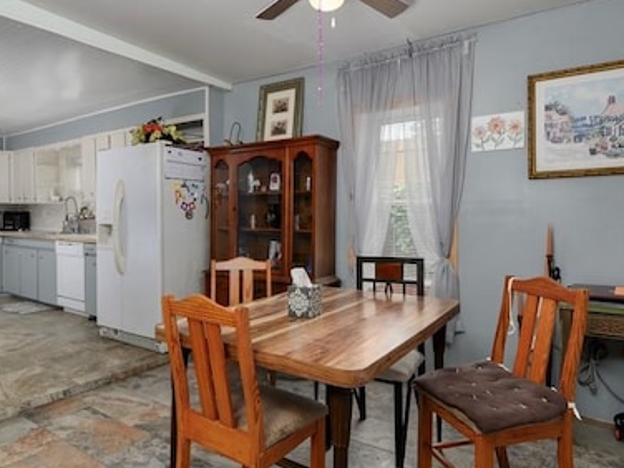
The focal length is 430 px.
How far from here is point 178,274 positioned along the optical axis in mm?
3812

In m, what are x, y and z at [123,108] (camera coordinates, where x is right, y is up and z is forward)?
(-2.25, 1.50, 5.01)

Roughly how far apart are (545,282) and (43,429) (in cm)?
278

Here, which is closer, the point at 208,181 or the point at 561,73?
the point at 561,73

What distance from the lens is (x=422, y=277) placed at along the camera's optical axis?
8.65 ft

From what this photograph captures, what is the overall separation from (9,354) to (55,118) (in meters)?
3.31

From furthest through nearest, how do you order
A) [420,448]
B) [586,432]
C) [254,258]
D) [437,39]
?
[254,258] > [437,39] > [586,432] > [420,448]

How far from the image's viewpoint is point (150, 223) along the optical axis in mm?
3705

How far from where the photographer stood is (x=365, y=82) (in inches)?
133

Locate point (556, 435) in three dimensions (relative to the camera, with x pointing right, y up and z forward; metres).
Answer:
(0.93, -0.76, 1.72)

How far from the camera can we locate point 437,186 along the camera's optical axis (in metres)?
3.10

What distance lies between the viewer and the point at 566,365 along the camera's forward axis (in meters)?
1.78

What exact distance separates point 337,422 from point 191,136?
373 centimetres

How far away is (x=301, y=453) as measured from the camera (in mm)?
2388

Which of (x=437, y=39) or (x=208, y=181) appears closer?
(x=437, y=39)

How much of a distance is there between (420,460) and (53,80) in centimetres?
430

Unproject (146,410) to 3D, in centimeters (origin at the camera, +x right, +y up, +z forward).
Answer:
(-105, -112, 277)

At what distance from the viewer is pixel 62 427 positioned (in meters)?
2.53

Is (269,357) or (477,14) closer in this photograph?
(269,357)

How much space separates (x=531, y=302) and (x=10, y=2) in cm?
323

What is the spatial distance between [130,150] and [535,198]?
325 cm

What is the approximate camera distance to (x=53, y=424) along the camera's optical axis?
257 cm

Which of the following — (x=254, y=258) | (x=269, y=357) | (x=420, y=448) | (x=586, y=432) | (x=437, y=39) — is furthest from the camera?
(x=254, y=258)
